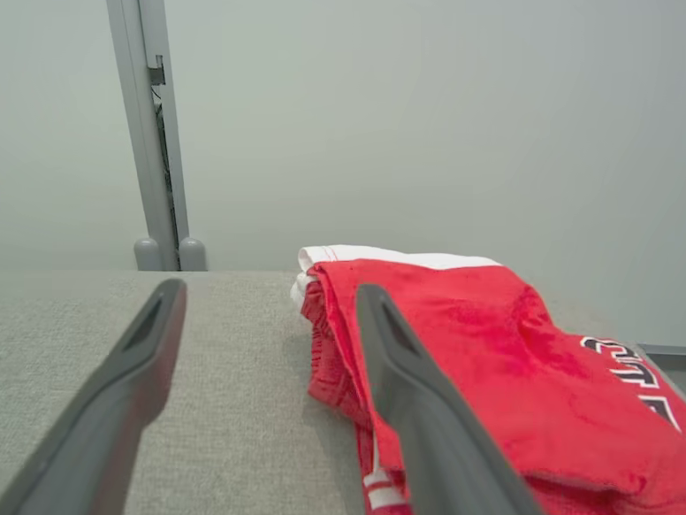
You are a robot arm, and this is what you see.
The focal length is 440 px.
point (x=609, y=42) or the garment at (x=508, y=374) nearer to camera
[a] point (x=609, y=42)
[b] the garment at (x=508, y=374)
b
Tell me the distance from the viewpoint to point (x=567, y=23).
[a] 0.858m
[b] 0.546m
b
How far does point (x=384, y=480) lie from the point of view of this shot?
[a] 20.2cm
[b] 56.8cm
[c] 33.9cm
a
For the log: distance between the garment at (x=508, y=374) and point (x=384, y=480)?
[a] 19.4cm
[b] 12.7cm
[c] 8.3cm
c
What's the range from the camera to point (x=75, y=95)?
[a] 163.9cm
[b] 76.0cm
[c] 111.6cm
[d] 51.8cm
d
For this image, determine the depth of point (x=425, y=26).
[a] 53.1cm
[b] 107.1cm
a
